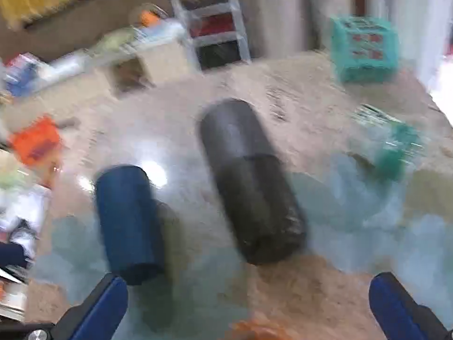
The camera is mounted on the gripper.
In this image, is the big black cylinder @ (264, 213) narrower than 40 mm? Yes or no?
no
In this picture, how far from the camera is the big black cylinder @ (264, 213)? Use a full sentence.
The big black cylinder @ (264, 213) appears at a camera distance of 9.6 in.
